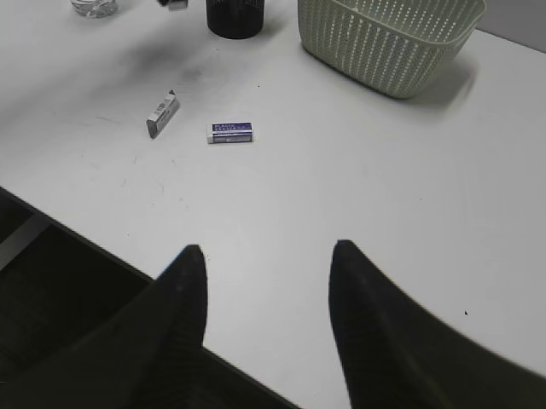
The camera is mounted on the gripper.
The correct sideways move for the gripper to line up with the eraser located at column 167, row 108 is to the left.
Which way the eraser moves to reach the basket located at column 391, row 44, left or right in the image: right.
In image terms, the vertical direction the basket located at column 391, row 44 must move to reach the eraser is down.
